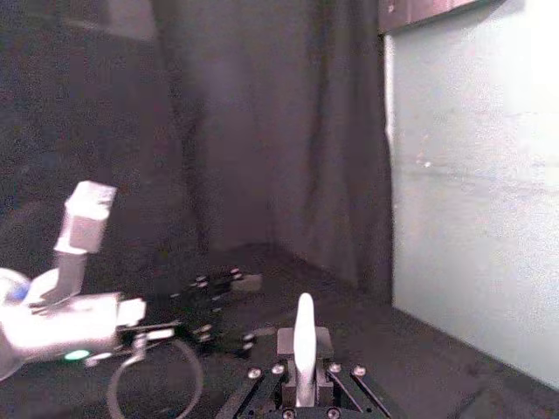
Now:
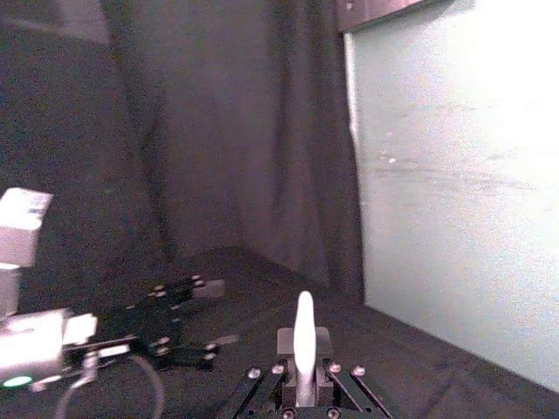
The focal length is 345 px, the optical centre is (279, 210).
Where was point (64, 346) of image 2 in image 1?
[117, 327]
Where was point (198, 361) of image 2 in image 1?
[237, 350]
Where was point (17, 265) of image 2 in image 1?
[84, 251]
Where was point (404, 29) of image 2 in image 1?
[448, 31]
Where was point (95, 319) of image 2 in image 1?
[144, 303]
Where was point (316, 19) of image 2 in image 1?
[357, 20]
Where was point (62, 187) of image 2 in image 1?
[111, 179]
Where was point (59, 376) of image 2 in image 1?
[110, 354]
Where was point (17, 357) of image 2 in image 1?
[78, 333]
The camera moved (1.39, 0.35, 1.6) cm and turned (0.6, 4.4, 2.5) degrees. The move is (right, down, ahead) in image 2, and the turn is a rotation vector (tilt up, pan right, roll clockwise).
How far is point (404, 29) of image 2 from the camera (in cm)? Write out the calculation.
Same point in image 1: (448, 31)
Lens distortion: small
Corrected for the turn = (448, 31) rotated by (-0.6, -4.4, -2.5) degrees = (408, 35)
Shift in y = 35 - 29 = 6 px, too small to triangulate
Depth: about 69.3 cm
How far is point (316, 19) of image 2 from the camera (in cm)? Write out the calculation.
Same point in image 1: (357, 20)
Lens distortion: small
Corrected for the turn = (357, 20) rotated by (-0.6, -4.4, -2.5) degrees = (321, 25)
Shift in y = 25 - 19 = 6 px, too small to triangulate
Depth: about 76.9 cm
